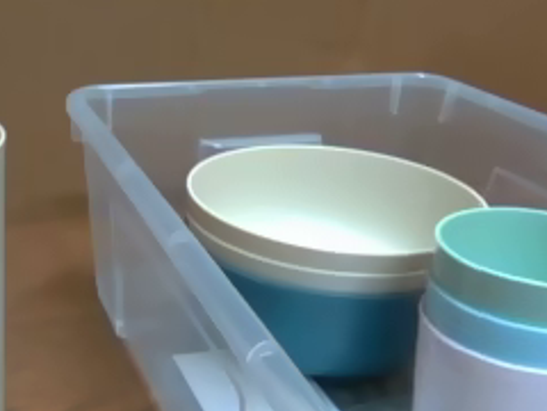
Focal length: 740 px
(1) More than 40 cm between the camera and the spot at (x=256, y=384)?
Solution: No.
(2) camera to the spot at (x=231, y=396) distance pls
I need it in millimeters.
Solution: 265 mm.
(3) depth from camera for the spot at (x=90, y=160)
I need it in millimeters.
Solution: 413 mm.
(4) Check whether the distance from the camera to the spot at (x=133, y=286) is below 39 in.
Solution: Yes.
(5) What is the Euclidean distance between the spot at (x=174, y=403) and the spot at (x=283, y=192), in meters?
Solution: 0.18 m.
